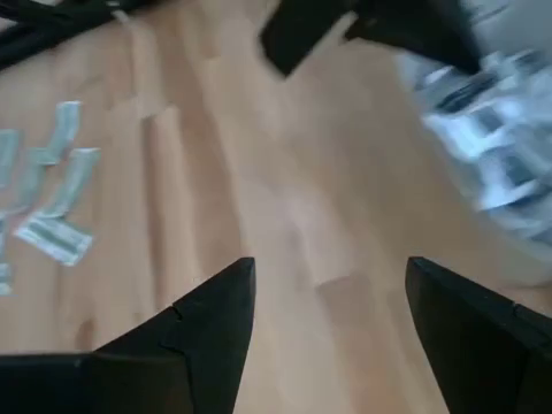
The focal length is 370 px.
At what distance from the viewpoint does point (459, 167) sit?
255 mm

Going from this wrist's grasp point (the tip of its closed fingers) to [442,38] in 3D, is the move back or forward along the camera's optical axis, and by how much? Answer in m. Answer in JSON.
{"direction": "forward", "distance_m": 0.084}

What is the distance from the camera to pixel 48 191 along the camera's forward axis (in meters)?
0.416

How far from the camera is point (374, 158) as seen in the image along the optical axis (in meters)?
0.310

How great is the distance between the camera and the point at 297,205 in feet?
1.027

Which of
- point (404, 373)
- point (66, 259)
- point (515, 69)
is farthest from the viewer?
point (66, 259)

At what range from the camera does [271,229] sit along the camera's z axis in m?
0.310

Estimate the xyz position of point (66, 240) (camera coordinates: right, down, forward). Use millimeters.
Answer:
(-204, 33, 376)

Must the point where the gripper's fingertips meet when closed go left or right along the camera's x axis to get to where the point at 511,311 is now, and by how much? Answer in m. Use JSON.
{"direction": "right", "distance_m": 0.027}

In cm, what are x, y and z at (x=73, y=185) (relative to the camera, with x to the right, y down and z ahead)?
(-21.4, -2.2, 40.8)

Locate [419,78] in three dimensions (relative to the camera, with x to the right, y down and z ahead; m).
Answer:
(0.116, -0.103, 0.293)

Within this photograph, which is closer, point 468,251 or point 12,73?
point 468,251

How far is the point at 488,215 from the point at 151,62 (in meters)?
0.417

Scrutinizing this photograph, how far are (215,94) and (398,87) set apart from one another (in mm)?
192

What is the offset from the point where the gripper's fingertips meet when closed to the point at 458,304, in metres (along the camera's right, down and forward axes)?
(0.020, 0.002, -0.034)

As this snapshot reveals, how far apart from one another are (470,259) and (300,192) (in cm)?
14.1

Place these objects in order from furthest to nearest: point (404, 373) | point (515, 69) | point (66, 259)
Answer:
point (66, 259), point (515, 69), point (404, 373)

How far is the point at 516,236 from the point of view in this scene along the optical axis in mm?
239

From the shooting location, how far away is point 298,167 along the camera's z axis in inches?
12.99

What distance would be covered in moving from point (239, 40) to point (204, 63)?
0.050m

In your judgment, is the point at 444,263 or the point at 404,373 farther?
the point at 444,263

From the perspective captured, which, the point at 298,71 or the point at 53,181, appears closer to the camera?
the point at 298,71

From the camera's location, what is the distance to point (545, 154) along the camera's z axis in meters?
0.235

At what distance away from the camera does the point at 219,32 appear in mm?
457

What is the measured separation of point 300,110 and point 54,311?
28.8cm

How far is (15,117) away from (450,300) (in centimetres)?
58.4

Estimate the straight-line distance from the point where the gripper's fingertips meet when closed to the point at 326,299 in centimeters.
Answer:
17.0
